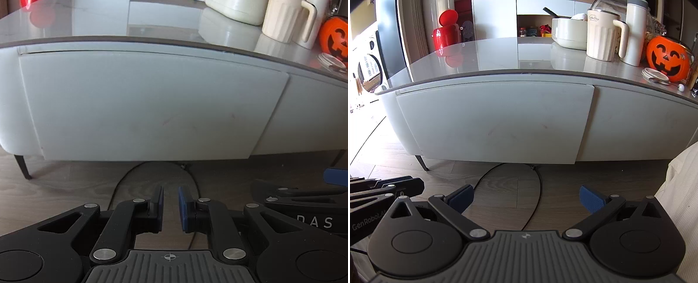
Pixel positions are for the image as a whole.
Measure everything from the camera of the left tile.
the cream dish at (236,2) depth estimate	47.5 centimeters
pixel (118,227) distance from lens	7.5 centimeters
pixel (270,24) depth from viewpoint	42.6 centimeters
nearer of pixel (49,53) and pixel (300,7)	Pixel (49,53)
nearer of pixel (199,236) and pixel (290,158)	Pixel (199,236)
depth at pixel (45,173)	53.9 centimeters
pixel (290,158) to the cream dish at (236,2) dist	58.9 centimeters
